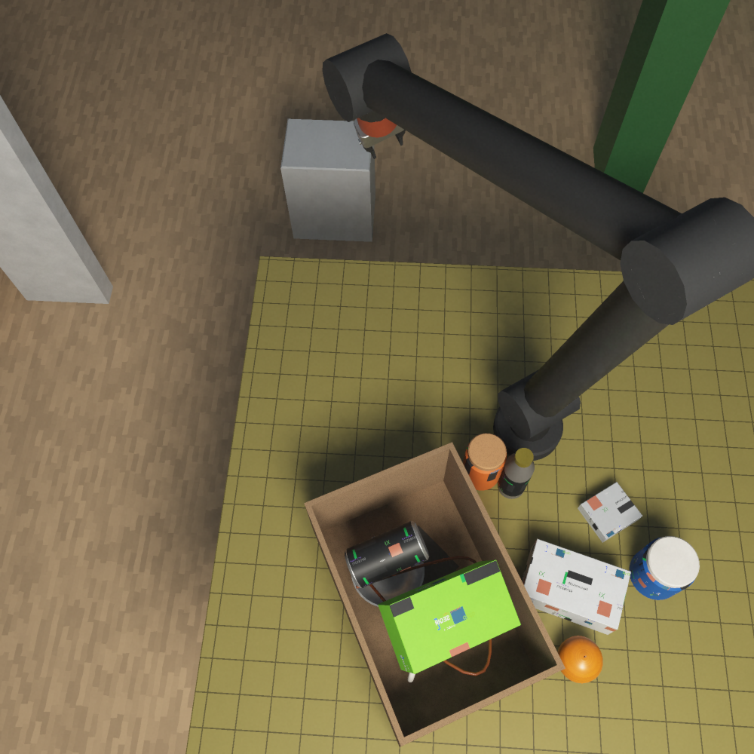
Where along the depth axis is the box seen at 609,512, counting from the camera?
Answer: 1.38 m
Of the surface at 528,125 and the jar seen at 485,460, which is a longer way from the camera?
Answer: The surface at 528,125
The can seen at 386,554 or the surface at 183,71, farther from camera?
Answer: The surface at 183,71
